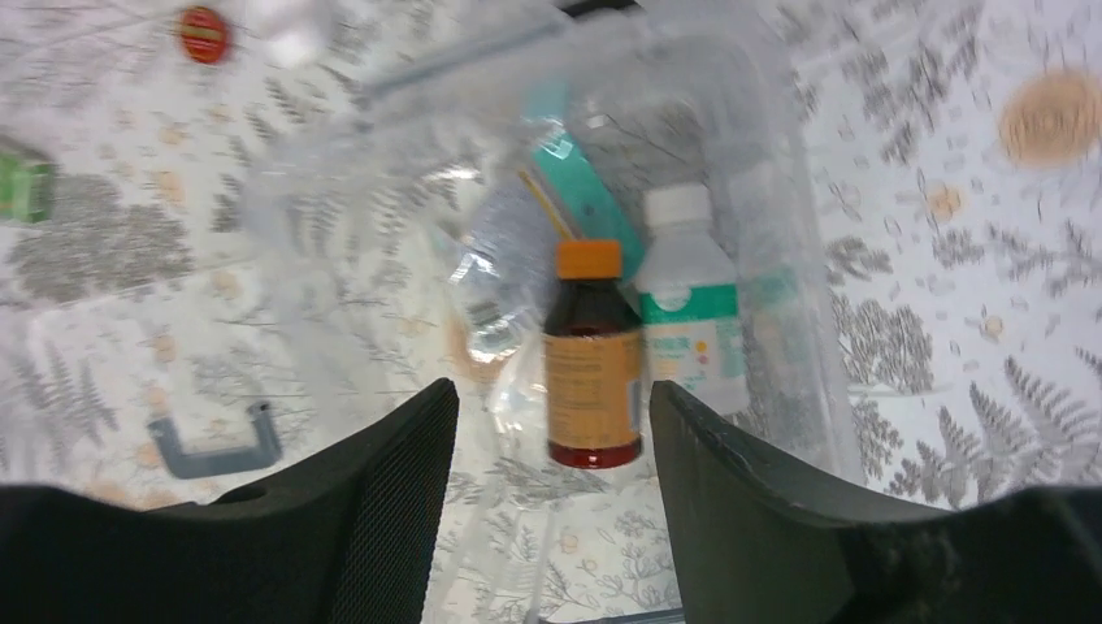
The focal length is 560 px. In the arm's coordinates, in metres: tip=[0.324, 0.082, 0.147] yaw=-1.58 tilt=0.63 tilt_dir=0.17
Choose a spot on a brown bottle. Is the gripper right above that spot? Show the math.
Brown bottle: pixel (594, 325)
Spot straight below the gripper: (587, 301)
Gap right in the image ≈ 0.004 m
Gap up in the image ≈ -0.010 m
Image right, in the arm's axes = (cos(yaw), sin(yaw)) = (cos(-1.58), sin(-1.58)) = (-0.009, -1.000)
Image up, in the arm's axes = (-sin(yaw), cos(yaw)) = (1.000, -0.009)
Move = gap right × image right + gap up × image up = 0.004 × (-0.009, -1.000) + (-0.010) × (1.000, -0.009) = (-0.010, -0.004) m
New position = tip + move = (0.324, 0.082) + (-0.010, -0.004) = (0.314, 0.078) m
Distance to move = √((-0.010)² + (-0.004)²) = 0.011 m
Lined up (within 0.02 m)? 0.011 < 0.02, so yes
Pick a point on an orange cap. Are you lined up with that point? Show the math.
Orange cap: pixel (590, 260)
Spot straight below the gripper: (587, 301)
Gap right in the image ≈ 0.002 m
Gap up in the image ≈ 0.017 m
Image right, in the arm's axes = (cos(yaw), sin(yaw)) = (cos(-1.58), sin(-1.58)) = (-0.009, -1.000)
Image up, in the arm's axes = (-sin(yaw), cos(yaw)) = (1.000, -0.009)
Move = gap right × image right + gap up × image up = 0.002 × (-0.009, -1.000) + 0.017 × (1.000, -0.009) = (0.017, -0.002) m
New position = tip + move = (0.324, 0.082) + (0.017, -0.002) = (0.341, 0.080) m
Distance to move = √(0.017² + (-0.002)²) = 0.017 m
Lined up (within 0.02 m)? 0.017 < 0.02, so yes
